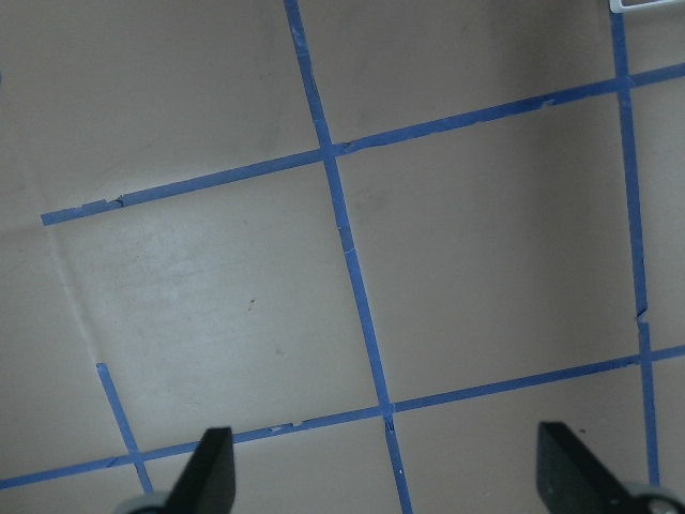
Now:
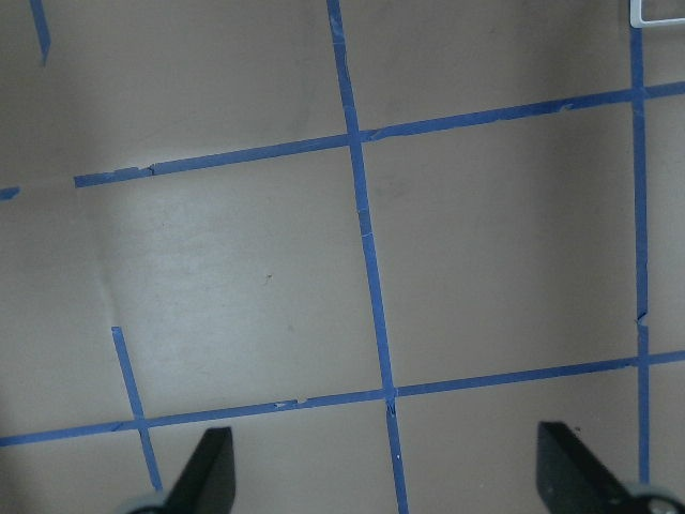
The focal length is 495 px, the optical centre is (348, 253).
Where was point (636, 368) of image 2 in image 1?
[638, 367]
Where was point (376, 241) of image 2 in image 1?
[359, 257]
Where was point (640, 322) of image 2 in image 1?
[640, 319]
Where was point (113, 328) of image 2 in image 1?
[98, 364]
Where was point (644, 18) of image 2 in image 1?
[624, 3]
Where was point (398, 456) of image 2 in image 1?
[401, 471]
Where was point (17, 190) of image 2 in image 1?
out of view
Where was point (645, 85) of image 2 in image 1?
[630, 73]
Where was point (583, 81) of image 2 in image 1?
[564, 75]
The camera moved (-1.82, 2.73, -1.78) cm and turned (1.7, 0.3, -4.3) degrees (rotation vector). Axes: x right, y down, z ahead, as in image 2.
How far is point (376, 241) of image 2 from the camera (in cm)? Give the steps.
In image 1: (359, 257)
Lens distortion: small
Corrected for the turn = (359, 257) rotated by (-1.7, -0.3, 4.3) degrees = (356, 272)
Shift in y = 272 - 241 = 31 px
Pixels from centre = 272 - 253 = 19 px
Depth = (focal length * move down - pixels from centre * move ahead) / shift = (495 * 2.73 - 19 * (-1.78)) / 31 = (1351.35 - (-33.82)) / 31 = 1385.17 / 31 = 44.7 cm
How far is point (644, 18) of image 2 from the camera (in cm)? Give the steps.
In image 1: (624, 3)
Lens distortion: small
Corrected for the turn = (624, 3) rotated by (-1.7, -0.3, 4.3) degrees = (634, 43)
Shift in y = 43 - 18 = 25 px
Pixels from centre = 43 - 253 = -210 px
Depth = (focal length * move down - pixels from centre * move ahead) / shift = (495 * 2.73 - (-210) * (-1.78)) / 25 = (1351.35 - 373.8) / 25 = 977.55 / 25 = 39.1 cm
